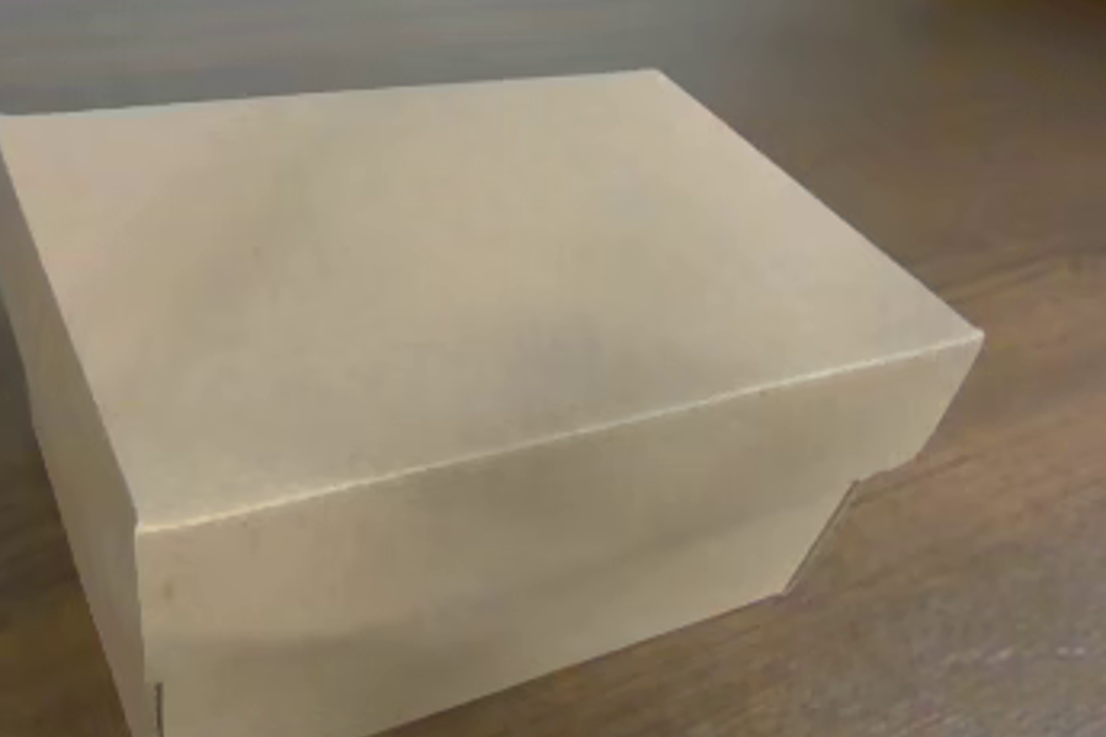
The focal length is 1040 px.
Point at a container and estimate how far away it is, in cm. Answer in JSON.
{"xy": [466, 370], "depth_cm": 20.0}
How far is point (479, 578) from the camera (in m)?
0.218
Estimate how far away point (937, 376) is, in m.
0.239
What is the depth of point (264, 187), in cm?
23.7
